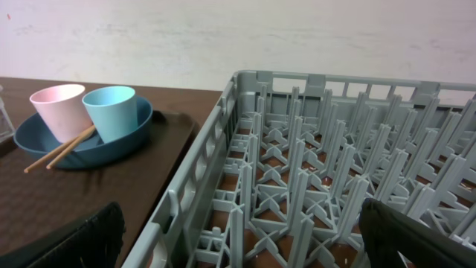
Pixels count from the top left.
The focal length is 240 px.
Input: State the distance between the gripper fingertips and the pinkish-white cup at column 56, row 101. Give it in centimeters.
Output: About 38.2 cm
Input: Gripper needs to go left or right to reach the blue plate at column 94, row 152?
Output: Left
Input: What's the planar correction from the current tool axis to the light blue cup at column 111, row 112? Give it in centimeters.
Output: 18.5 cm to the left and 5.0 cm down
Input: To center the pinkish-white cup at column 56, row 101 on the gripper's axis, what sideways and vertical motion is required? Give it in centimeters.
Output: 26.8 cm to the left and 3.4 cm down
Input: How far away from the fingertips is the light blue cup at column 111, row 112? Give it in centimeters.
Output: About 32.5 cm
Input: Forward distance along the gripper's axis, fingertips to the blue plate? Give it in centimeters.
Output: About 21.8 cm
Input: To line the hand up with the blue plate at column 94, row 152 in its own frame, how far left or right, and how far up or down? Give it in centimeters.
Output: 19.7 cm to the left and 9.3 cm down
